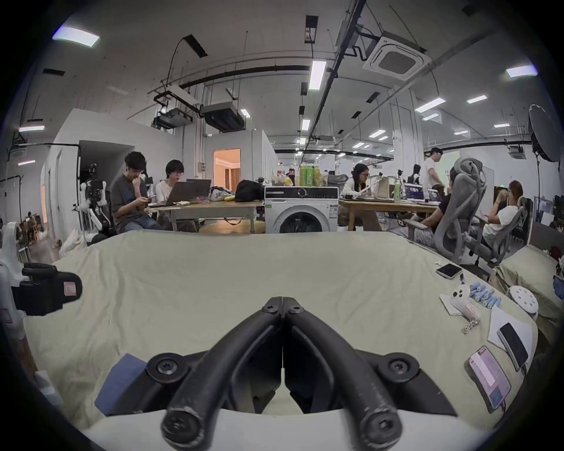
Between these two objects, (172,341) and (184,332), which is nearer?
(172,341)

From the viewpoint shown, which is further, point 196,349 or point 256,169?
point 256,169

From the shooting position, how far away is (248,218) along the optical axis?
139.4 centimetres

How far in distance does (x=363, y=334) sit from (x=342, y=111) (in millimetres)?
9277

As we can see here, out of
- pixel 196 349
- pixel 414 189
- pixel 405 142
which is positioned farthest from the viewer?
pixel 405 142

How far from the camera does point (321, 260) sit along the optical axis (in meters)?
0.603

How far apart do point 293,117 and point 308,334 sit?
8558mm

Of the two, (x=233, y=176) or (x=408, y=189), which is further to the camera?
(x=233, y=176)

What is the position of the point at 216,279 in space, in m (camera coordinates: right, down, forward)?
(-0.196, 0.164, 0.463)

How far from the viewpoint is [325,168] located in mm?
7774

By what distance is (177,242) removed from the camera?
798 mm

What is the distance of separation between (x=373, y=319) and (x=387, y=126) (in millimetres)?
8037

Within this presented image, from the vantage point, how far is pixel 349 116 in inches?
271.19

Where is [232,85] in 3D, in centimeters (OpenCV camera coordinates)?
(-187.4, -535.3, 472.4)

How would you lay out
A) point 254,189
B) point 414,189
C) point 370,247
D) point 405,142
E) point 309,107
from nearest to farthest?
point 370,247
point 254,189
point 414,189
point 405,142
point 309,107

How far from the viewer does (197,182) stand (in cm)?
139.1

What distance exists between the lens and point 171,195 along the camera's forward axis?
1.076 m

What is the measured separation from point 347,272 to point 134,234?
1.310m

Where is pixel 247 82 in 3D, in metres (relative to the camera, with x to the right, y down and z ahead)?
(-1.299, -5.406, 4.704)

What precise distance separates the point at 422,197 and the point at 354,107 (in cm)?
753.5

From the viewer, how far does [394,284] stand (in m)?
0.400

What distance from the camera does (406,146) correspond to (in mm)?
4557

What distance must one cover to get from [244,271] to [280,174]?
125.6 cm
